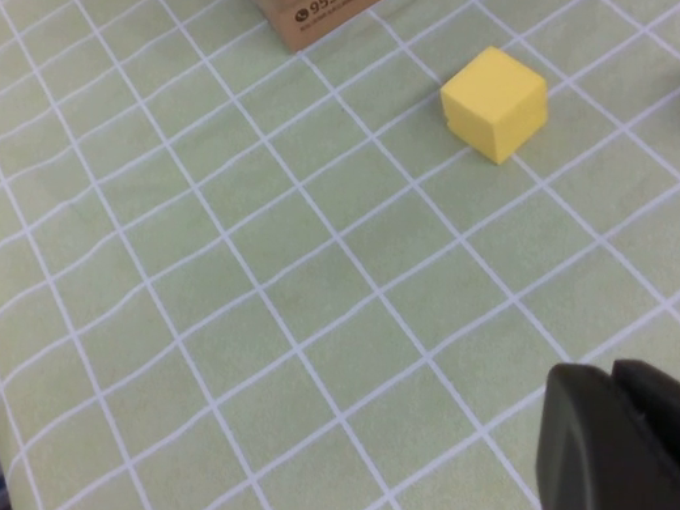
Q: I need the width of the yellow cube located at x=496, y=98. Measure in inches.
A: 1.9 inches
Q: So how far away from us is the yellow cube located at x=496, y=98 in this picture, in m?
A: 0.380 metres
